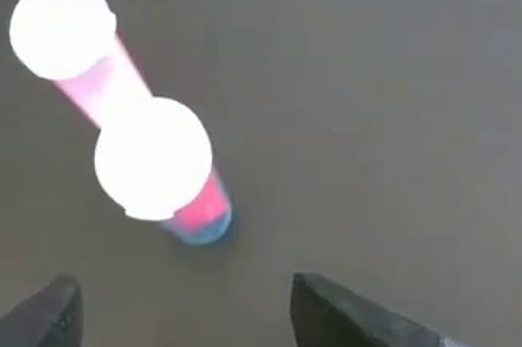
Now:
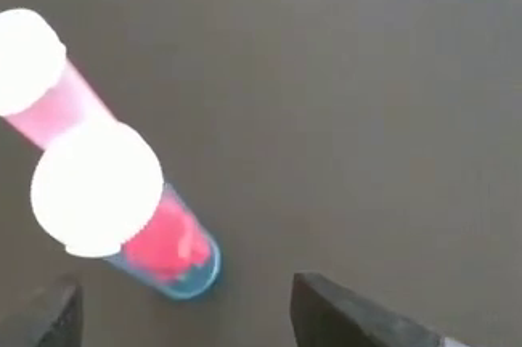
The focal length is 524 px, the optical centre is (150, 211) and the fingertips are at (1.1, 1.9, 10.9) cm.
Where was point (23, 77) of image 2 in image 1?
[75, 45]
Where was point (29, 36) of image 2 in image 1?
[82, 3]
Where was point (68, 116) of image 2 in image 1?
[114, 86]
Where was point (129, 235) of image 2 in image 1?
[181, 205]
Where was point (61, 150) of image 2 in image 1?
[120, 129]
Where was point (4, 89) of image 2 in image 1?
[56, 54]
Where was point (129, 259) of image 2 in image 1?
[174, 220]
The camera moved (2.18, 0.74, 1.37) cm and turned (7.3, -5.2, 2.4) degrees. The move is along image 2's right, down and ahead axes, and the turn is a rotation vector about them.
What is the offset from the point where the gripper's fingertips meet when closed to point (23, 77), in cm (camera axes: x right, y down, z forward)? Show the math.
Same point in image 1: (75, 45)
Lens distortion: small
Corrected for the turn = (75, 45) rotated by (-7.3, 5.2, -2.4) degrees = (119, 119)
Shift in x = 119 - 23 = 96 px
Pixels from centre = 119 - 150 = -31 px
Depth = (focal length · move right - pixels from centre · move ahead) / shift = (524 · 2.18 - (-31) · 1.37) / 96 = (1142.32 - (-42.47)) / 96 = 1184.79 / 96 = 12.3 cm
Right of the camera = (x - centre x) · depth / focal length = (23 - 150) · 12.3 / 524 = -3.0 cm
Down from the camera = (y - centre y) · depth / focal length = (77 - 211) · 12.3 / 524 = -3.1 cm
Offset = (right, down, depth) - fingertips = (-3.0, -3.1, 12.3) - (1.1, 1.9, 10.9) = (-4.1, -5.0, 1.4) cm
Between the fingers? no
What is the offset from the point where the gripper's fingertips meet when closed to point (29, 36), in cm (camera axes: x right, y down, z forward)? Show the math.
Same point in image 1: (82, 3)
Lens distortion: small
Corrected for the turn = (82, 3) rotated by (-7.3, 5.2, -2.4) degrees = (125, 80)
Shift in x = 125 - 29 = 96 px
Pixels from centre = 125 - 150 = -25 px
Depth = (focal length · move right - pixels from centre · move ahead) / shift = (524 · 2.18 - (-25) · 1.37) / 96 = (1142.32 - (-34.25)) / 96 = 1176.57 / 96 = 12.3 cm
Right of the camera = (x - centre x) · depth / focal length = (29 - 150) · 12.3 / 524 = -2.8 cm
Down from the camera = (y - centre y) · depth / focal length = (36 - 211) · 12.3 / 524 = -4.1 cm
Offset = (right, down, depth) - fingertips = (-2.8, -4.1, 12.3) - (1.1, 1.9, 10.9) = (-3.9, -6.0, 1.4) cm
Between the fingers? no
